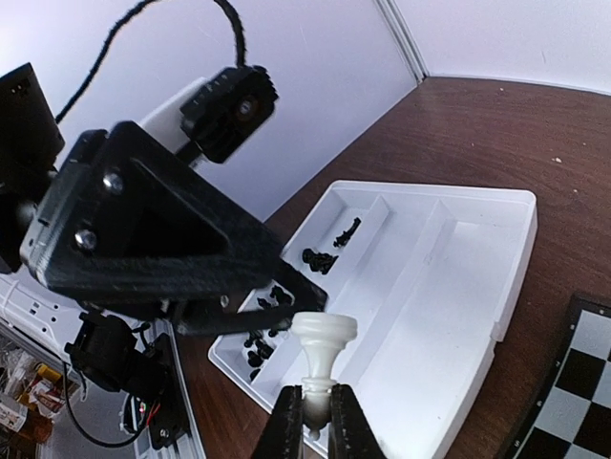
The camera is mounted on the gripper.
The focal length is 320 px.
* **distant one of point [542, 60], the white tray at [450, 316]:** point [542, 60]
* **camera distance difference point [230, 403] vs point [106, 217]:** 9 inches
* **point [537, 419] depth:** 6 inches
